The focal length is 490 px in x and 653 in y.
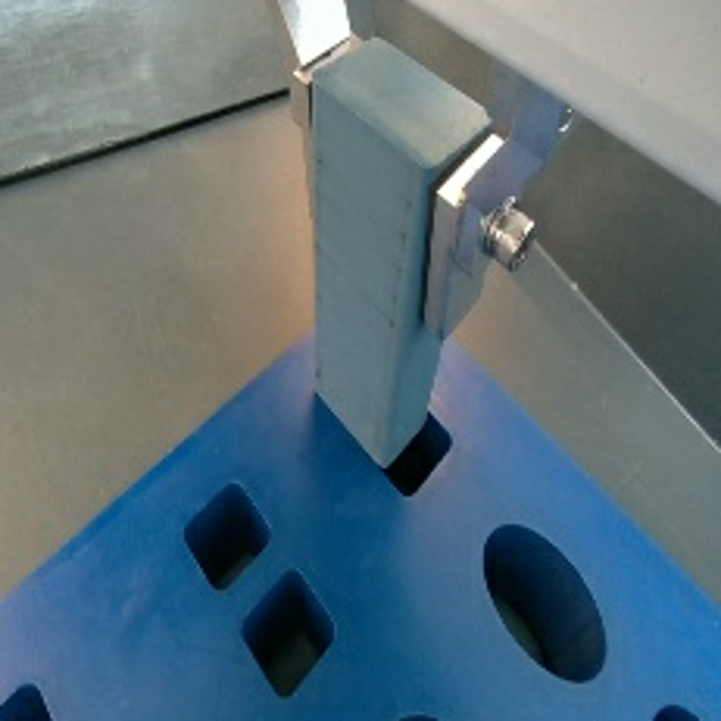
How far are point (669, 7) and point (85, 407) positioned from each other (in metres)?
0.257

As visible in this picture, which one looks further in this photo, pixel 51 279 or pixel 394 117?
pixel 51 279

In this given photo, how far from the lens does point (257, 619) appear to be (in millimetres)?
163

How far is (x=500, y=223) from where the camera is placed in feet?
0.338

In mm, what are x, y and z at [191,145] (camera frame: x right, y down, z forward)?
(-121, -117, 348)

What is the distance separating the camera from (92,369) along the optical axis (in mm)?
251

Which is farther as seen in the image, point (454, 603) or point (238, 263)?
point (238, 263)

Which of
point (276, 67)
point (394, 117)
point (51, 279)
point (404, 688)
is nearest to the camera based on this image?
point (394, 117)

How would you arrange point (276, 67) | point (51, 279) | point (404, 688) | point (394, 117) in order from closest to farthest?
point (394, 117)
point (404, 688)
point (51, 279)
point (276, 67)

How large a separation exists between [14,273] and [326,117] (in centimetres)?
24.9

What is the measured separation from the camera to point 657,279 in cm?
27.3

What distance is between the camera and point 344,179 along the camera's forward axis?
0.124m

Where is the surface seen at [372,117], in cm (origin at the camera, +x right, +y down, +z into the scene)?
(0.3, -4.2, 11.1)

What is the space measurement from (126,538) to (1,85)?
27.1cm

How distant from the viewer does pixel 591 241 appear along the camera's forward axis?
0.300 m

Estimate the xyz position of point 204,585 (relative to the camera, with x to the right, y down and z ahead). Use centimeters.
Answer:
(-5.1, 5.5, 15.8)

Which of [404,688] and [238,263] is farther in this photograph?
[238,263]

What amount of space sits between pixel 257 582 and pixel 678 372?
0.247 metres

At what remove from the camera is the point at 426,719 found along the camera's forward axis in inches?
5.79

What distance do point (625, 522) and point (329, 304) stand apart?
0.127m

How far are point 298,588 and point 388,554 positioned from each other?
33 millimetres

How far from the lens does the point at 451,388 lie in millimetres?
203

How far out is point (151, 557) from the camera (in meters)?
0.161
